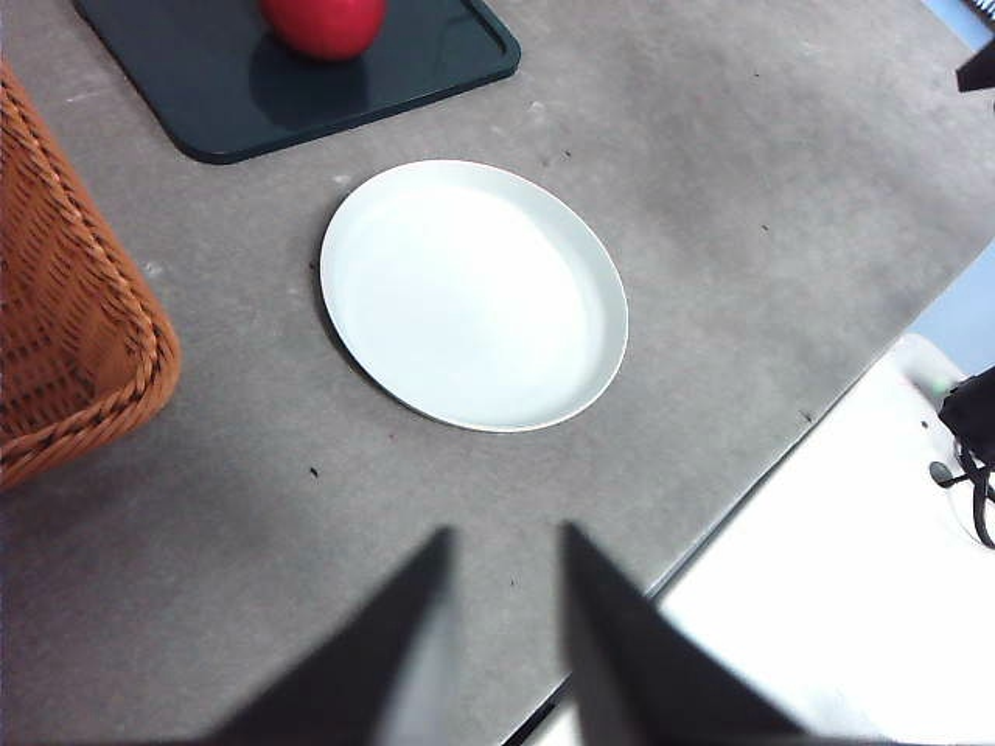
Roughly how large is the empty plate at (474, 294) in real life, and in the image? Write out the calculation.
Real span ≈ 18.8 cm
Edges: (343, 203), (605, 390)
Apparent span = √((605 − 343)² + (390 − 203)²) = 322 px
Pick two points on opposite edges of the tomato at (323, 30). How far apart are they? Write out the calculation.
Real span ≈ 6.5 cm
Edges: (274, 30), (380, 30)
Apparent span = 380 − 274 = 106 px
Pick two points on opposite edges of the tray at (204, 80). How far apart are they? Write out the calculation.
Real span ≈ 23.9 cm
Edges: (131, 82), (495, 82)
Apparent span = 495 − 131 = 364 px
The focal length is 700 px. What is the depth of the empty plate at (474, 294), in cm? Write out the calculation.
Depth = focal length × real span ÷ apparent span = 700 × 18.8 ÷ 322 = 40.9 cm
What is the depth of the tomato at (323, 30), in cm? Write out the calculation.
Depth = focal length × real span ÷ apparent span = 700 × 6.5 ÷ 106 = 42.9 cm
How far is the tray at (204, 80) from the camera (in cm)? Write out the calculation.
Depth = focal length × real span ÷ apparent span = 700 × 23.9 ÷ 364 = 46.0 cm
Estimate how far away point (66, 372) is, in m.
0.321
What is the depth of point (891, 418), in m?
0.500
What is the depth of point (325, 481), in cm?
34.8
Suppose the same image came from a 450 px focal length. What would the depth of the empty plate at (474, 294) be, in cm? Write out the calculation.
Depth = focal length × real span ÷ apparent span = 450 × 18.8 ÷ 322 = 26.3 cm
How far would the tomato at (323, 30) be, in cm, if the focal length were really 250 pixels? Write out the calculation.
Depth = focal length × real span ÷ apparent span = 250 × 6.5 ÷ 106 = 15.3 cm
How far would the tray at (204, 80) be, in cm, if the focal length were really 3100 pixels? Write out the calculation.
Depth = focal length × real span ÷ apparent span = 3100 × 23.9 ÷ 364 = 203.5 cm
